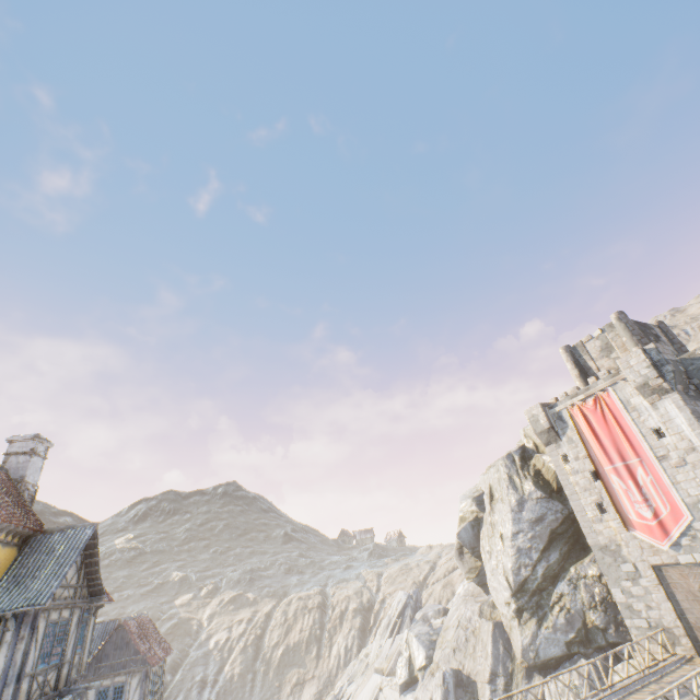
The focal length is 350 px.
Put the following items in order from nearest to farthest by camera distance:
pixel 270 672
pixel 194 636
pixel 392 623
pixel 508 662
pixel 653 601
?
1. pixel 653 601
2. pixel 508 662
3. pixel 392 623
4. pixel 270 672
5. pixel 194 636

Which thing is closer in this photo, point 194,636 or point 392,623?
point 392,623

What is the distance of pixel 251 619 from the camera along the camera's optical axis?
58906 millimetres

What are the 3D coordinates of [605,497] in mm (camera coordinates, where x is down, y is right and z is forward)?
(9267, 16087, 22047)

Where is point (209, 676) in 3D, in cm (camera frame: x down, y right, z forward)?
(4314, -1857, 4625)

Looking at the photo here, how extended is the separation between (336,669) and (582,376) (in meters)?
46.9

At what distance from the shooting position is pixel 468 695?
2738 cm

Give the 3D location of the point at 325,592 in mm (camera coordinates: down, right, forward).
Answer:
(45425, -4614, 65625)

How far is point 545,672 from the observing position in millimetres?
24828

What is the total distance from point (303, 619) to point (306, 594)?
782 cm

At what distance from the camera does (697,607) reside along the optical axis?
706 inches

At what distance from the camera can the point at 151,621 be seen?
30.3 metres

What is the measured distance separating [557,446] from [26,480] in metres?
31.9

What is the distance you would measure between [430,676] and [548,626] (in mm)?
13748

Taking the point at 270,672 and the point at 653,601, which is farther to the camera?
the point at 270,672

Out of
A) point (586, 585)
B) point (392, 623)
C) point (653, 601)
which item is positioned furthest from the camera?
point (392, 623)

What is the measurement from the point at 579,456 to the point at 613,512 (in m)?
3.57

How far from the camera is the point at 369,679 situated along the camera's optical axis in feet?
122

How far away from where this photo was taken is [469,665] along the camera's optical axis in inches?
1144

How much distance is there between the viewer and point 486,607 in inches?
1257

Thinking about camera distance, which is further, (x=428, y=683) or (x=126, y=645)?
(x=428, y=683)

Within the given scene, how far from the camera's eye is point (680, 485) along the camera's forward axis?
18.8 m

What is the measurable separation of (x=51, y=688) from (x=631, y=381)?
3151 centimetres
